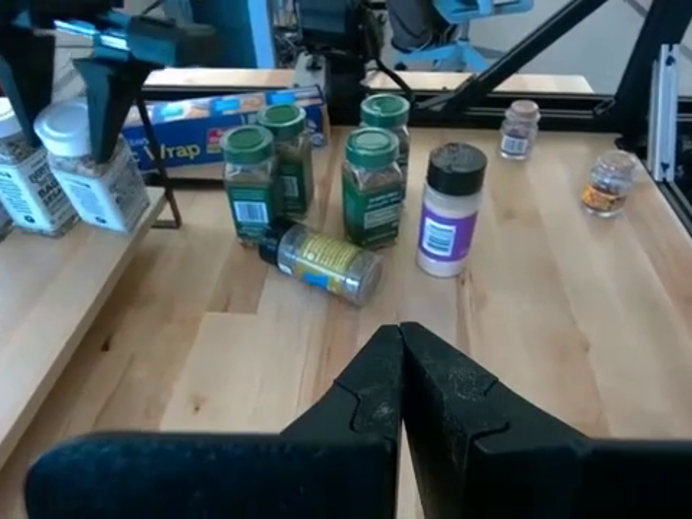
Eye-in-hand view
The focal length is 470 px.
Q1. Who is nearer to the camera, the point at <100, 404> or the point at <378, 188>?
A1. The point at <100, 404>

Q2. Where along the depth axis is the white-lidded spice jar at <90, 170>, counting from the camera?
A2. 0.34 metres

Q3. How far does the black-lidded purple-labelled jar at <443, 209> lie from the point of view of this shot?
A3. 0.37 metres

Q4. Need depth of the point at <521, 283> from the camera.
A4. 0.41 metres

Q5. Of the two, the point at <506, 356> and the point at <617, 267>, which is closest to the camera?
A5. The point at <506, 356>

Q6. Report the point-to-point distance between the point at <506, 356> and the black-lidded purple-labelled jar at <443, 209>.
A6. 0.12 metres

